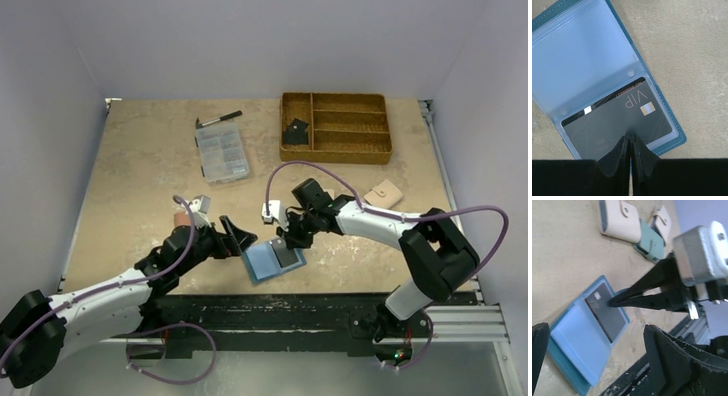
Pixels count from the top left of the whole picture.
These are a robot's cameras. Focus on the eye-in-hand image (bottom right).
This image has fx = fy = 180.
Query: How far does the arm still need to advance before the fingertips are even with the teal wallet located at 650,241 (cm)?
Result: 29.2 cm
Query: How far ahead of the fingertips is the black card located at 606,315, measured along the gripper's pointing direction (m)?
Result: 0.086 m
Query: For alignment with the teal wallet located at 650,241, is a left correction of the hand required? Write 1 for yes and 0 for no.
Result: 0
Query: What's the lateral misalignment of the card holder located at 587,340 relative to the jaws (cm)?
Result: 1.8 cm left
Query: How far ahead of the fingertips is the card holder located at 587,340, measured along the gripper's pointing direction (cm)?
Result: 3.9 cm
